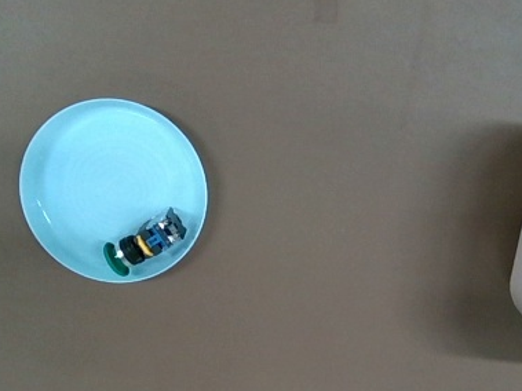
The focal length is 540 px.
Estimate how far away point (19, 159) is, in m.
0.538
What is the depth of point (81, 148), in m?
0.532
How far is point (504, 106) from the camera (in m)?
0.525
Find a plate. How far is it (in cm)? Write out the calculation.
Location: (109, 163)
Opposite edges: (19, 189), (207, 189)
Size in the image = 207 - 19 = 188 px
Physical size ≈ 18.6 cm
Depth = focal length · physical size / size in the image = 540 · 18.6 / 188 = 53.4 cm
